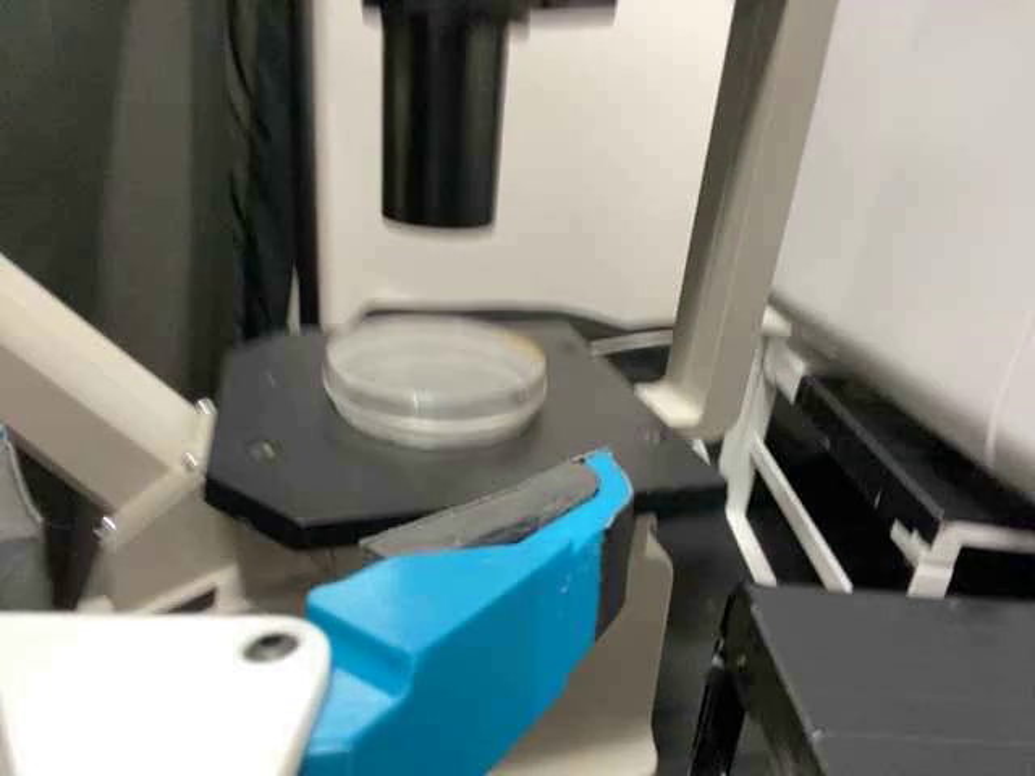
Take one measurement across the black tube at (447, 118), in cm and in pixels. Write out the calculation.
True size ~ 4.2 cm
Opposite edges: (384, 118), (498, 118)
Apparent size = 498 - 384 = 114 px
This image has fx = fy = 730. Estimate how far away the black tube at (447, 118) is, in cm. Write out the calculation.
Depth = focal length * true size / apparent size = 730 * 4.2 / 114 = 26.9 cm
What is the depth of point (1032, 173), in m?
0.299
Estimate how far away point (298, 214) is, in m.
1.120
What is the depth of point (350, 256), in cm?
116.6
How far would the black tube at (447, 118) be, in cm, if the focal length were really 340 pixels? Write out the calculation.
Depth = focal length * true size / apparent size = 340 * 4.2 / 114 = 12.5 cm
